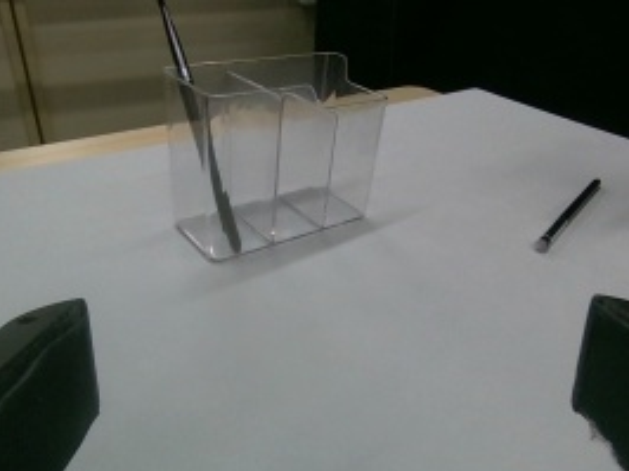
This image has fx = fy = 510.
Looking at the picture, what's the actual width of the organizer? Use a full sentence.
The span of the organizer from edge to edge is 13.1 cm.
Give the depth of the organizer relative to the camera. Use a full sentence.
The range from the camera to the organizer is 28.1 cm.
